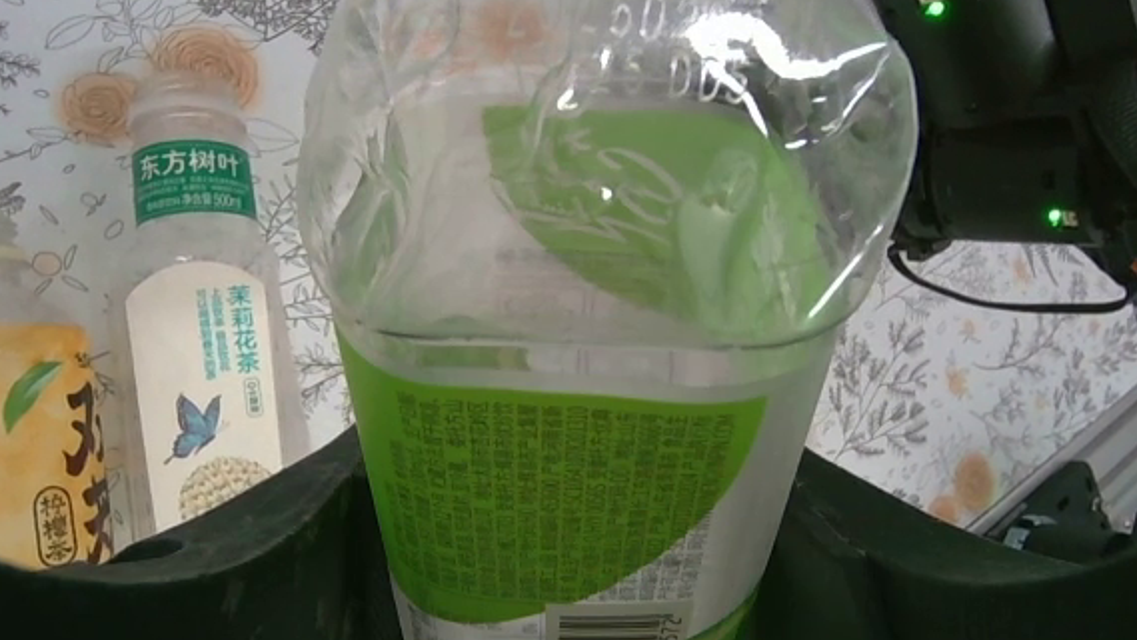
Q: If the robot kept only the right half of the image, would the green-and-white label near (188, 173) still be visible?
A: no
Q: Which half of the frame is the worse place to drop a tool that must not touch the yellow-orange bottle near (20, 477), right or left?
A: left
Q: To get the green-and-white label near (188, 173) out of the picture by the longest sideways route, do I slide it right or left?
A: right
